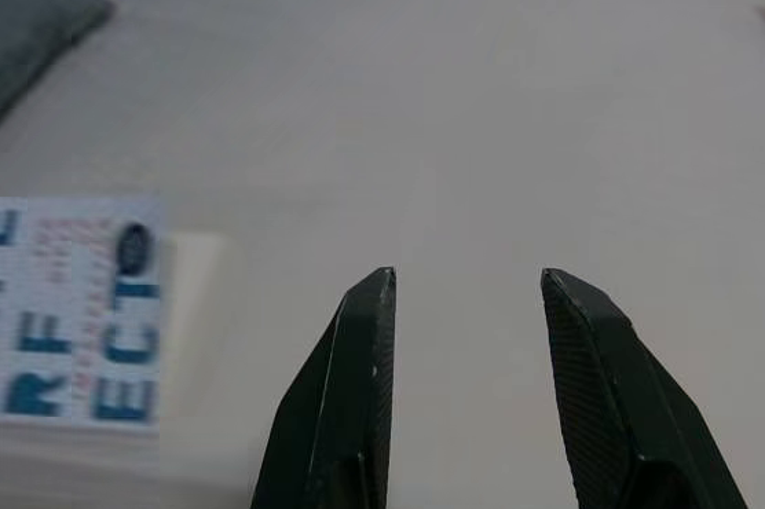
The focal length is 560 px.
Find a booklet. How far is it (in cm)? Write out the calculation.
Pixel: (65, 307)
Edges: (74, 197), (74, 427)
Size in the image = 427 - 197 = 230 px
True size: about 14.9 cm
Distance = focal length * true size / size in the image = 560 * 14.9 / 230 = 36.3 cm
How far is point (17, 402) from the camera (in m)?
0.354
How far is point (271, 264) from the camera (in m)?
0.438
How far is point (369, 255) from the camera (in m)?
0.448
